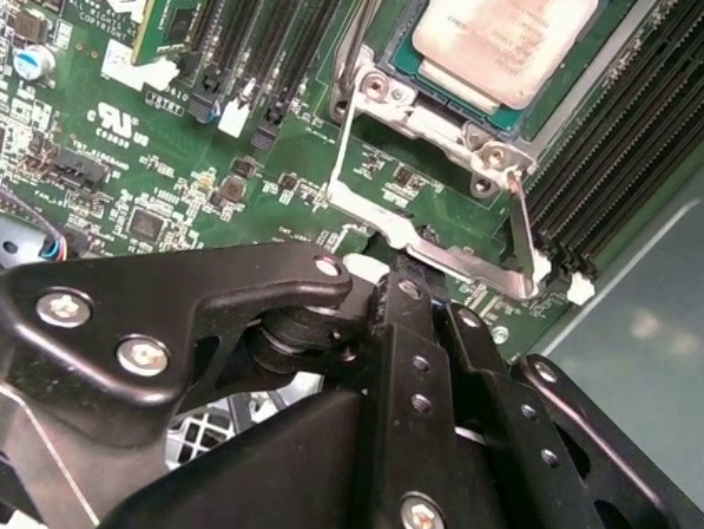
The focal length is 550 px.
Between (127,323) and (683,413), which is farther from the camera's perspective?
(683,413)

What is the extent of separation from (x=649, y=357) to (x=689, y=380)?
0.018m

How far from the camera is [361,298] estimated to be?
0.406ft

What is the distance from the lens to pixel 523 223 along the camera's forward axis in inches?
7.38

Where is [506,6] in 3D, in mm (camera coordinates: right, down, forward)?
(44, -73, 157)

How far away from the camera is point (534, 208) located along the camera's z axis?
196mm

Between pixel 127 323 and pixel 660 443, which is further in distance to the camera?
pixel 660 443

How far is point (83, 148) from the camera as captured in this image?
7.53 inches

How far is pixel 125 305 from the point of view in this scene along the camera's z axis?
0.252 feet

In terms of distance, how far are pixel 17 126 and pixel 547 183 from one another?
182 millimetres

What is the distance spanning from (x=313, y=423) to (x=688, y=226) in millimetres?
167

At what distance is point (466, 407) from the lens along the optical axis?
3.98 inches

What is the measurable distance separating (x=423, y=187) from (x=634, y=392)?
9.9cm

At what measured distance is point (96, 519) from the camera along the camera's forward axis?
5.9 cm

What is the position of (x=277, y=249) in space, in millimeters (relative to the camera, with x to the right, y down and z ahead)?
(-15, -3, 114)

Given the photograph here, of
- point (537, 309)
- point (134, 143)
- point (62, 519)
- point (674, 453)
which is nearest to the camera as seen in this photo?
point (62, 519)

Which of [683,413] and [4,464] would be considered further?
[683,413]

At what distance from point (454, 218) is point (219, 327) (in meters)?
0.128

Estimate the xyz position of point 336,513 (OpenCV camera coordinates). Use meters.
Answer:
(-0.002, 0.030, 0.065)

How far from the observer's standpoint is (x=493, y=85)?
0.168 m

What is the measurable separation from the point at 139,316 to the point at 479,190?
0.145 metres

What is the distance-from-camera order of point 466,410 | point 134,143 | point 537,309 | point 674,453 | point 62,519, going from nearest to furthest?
point 62,519
point 466,410
point 674,453
point 134,143
point 537,309

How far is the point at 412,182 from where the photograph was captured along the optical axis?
19.5cm
